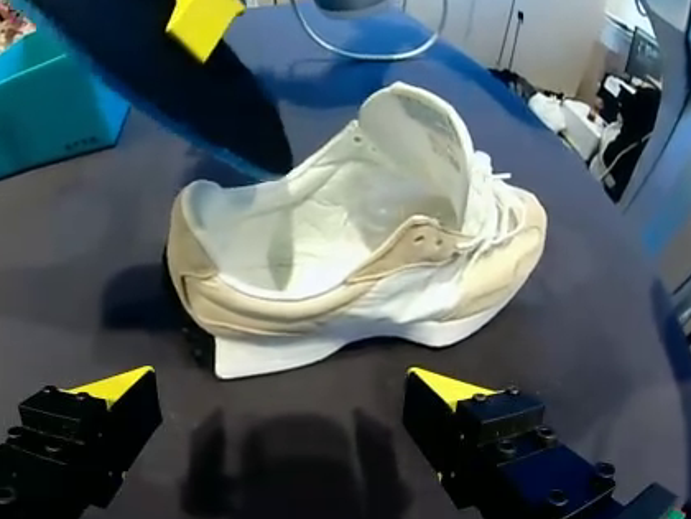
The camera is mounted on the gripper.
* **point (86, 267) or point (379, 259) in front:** Point (379, 259)
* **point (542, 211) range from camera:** 25.1 centimeters
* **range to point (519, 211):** 23.4 centimeters
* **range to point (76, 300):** 22.6 centimeters
